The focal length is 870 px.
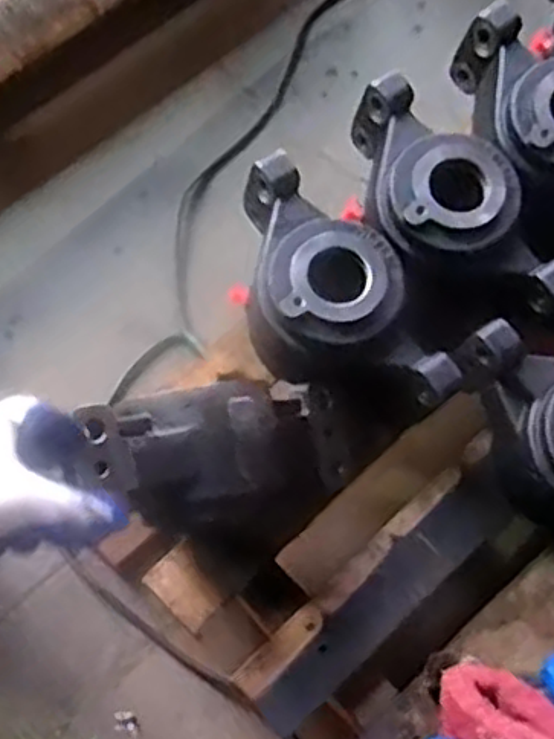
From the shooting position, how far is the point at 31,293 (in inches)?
32.56

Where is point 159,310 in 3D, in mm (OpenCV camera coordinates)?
(-113, -54, 814)

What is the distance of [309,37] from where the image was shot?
95.2cm

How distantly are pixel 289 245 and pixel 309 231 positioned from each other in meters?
0.02

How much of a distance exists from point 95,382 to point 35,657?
0.25 meters

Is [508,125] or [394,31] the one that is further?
[394,31]

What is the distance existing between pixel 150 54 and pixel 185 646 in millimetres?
600

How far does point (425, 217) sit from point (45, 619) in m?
0.46

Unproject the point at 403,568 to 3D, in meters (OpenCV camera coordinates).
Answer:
(0.097, 0.158, 0.684)

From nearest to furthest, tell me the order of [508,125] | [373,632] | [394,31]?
[373,632]
[508,125]
[394,31]

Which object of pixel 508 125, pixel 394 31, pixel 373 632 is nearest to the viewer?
pixel 373 632

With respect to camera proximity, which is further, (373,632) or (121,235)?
(121,235)

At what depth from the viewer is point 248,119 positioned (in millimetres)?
911

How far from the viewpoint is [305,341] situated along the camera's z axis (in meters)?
0.64

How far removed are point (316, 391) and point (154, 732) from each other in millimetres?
332

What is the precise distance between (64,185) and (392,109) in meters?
0.34

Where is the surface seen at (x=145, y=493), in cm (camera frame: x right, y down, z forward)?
(-8.7, 8.3, 55.9)

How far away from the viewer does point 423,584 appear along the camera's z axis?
2.217ft

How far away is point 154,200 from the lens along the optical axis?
88.0 cm

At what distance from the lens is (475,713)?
0.28m

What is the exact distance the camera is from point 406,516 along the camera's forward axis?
70.4 centimetres

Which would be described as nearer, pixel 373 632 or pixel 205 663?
pixel 373 632

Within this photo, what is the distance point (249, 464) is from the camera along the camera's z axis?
585mm
